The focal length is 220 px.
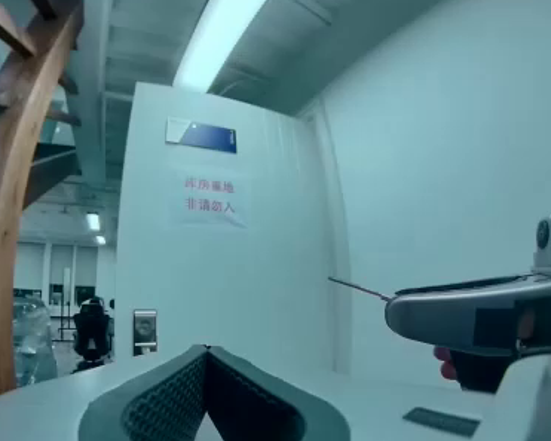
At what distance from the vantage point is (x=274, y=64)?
135.8 cm

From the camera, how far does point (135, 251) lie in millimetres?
568

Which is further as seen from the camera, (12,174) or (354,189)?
(354,189)

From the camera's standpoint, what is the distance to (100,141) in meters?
1.380

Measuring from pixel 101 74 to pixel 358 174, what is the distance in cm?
142.0

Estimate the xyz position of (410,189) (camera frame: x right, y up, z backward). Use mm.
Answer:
(496, 115, -819)

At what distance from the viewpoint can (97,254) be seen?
319.1 centimetres

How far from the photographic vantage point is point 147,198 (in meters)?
0.625

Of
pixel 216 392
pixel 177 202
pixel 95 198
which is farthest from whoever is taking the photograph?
pixel 95 198

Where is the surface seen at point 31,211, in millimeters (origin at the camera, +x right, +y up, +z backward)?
(-3879, 246, -2266)

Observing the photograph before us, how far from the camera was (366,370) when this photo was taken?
0.808 m

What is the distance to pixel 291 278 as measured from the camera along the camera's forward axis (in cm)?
86.9

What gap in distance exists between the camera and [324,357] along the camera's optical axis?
2.914 feet

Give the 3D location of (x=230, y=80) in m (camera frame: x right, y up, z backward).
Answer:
(-0.251, 0.955, -1.396)

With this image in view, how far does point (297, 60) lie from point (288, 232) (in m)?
1.109

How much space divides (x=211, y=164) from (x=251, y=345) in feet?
2.181

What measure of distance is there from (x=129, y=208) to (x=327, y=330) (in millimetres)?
907

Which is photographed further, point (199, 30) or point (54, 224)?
point (54, 224)

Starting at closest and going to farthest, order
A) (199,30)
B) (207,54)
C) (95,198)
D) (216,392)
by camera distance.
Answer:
1. (216,392)
2. (199,30)
3. (207,54)
4. (95,198)

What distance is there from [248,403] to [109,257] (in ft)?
14.534

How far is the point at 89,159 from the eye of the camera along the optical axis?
5.064 feet

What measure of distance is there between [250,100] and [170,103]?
998mm

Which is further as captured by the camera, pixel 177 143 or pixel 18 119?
pixel 177 143
